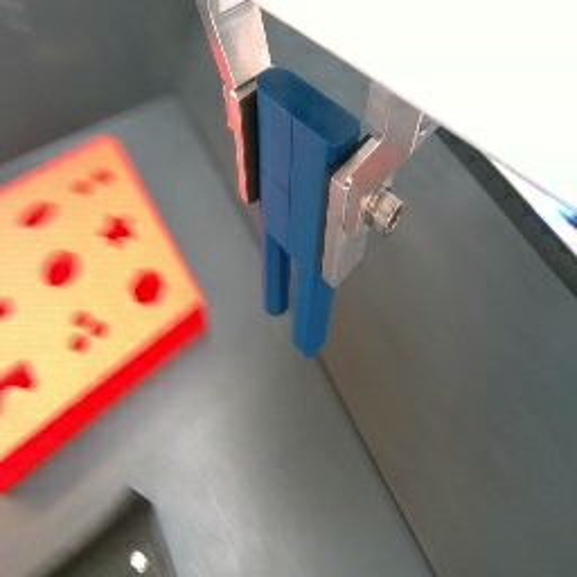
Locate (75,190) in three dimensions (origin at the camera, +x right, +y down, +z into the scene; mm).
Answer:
(-249, -89, 420)

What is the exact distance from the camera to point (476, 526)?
1.013 ft

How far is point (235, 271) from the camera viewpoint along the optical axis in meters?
0.45

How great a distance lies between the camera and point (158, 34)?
517 mm

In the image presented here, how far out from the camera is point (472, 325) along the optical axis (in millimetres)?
313

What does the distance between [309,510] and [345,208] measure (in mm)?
305

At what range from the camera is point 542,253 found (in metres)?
0.28

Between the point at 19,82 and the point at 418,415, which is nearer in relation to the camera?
the point at 418,415

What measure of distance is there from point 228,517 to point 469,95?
35.0 centimetres

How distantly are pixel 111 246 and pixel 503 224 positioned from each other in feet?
1.29

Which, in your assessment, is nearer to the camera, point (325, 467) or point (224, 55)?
point (224, 55)

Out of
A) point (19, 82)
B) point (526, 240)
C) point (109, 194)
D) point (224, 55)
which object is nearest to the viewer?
point (224, 55)

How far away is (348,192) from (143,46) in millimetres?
528

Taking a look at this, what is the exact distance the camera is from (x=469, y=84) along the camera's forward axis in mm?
62

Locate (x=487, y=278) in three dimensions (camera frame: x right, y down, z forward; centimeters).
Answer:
(18.1, -0.7, 30.7)

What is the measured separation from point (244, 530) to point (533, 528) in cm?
24.8

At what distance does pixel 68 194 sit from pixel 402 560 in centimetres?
47.3

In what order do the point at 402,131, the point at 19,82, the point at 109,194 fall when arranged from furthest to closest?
the point at 19,82, the point at 109,194, the point at 402,131

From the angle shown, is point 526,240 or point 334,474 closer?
point 526,240

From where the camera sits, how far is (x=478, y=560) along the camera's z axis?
307 mm

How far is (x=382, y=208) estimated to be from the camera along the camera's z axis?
10.5 cm

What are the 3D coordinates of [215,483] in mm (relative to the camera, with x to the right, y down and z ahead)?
(-67, 147, 352)

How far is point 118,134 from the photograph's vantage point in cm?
53.0
